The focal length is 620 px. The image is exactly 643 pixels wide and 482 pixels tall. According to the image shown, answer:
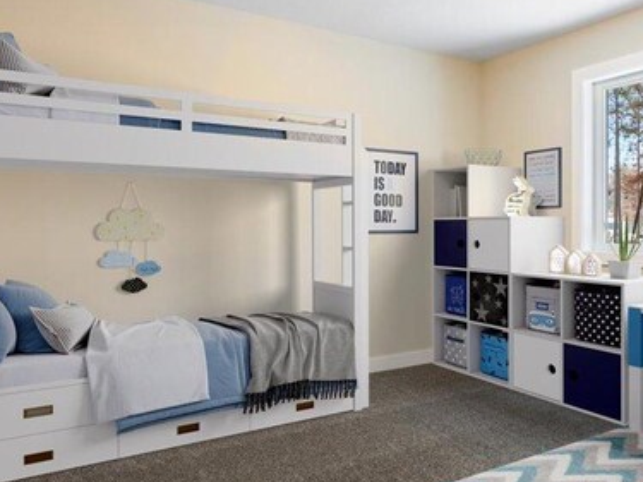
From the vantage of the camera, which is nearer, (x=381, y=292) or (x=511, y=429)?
(x=511, y=429)

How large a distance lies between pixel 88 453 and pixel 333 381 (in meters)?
1.24

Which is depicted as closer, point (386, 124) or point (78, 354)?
point (78, 354)

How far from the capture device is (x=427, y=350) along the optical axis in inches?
190

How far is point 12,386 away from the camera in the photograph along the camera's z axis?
2.82 m

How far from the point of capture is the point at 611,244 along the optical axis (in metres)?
3.98

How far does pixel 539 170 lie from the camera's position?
14.4 feet

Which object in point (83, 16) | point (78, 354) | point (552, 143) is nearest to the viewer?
point (78, 354)

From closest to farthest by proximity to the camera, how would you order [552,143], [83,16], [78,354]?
[78,354] < [83,16] < [552,143]

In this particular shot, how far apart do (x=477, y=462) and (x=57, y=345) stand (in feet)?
6.43

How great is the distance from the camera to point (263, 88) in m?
4.16

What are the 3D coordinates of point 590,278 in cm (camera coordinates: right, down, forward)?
(153, 22, 337)

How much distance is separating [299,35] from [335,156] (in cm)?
119

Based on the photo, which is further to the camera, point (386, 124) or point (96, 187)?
point (386, 124)

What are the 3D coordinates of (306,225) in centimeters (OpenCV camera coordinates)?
(-9, -11, 433)

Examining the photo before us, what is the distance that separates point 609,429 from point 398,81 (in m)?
2.84

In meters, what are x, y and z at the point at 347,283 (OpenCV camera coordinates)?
(0.18, 0.27, 4.01)

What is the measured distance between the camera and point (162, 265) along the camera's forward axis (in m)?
3.87

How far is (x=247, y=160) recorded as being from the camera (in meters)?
3.28

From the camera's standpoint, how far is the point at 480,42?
4.46 m

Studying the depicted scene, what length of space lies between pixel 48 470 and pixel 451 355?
274 centimetres

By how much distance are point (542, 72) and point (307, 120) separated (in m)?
1.76

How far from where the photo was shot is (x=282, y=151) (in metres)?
3.39
